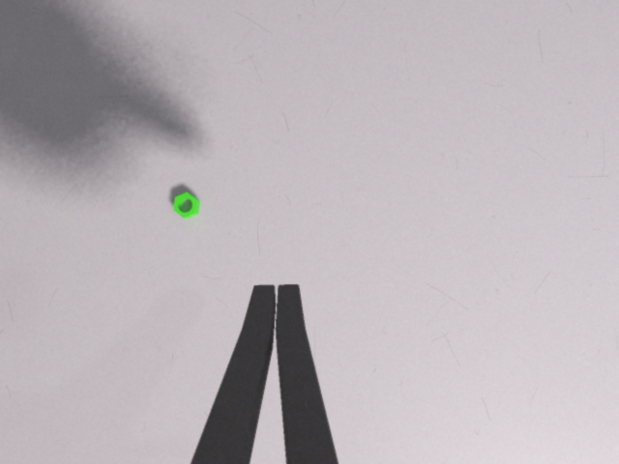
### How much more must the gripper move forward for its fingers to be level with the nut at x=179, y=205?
about 0.101m

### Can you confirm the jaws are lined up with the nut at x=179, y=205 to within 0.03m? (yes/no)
no

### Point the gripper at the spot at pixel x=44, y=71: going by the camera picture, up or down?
up

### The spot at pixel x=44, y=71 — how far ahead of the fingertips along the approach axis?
about 0.158m

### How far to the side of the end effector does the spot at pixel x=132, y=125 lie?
left by 0.090m

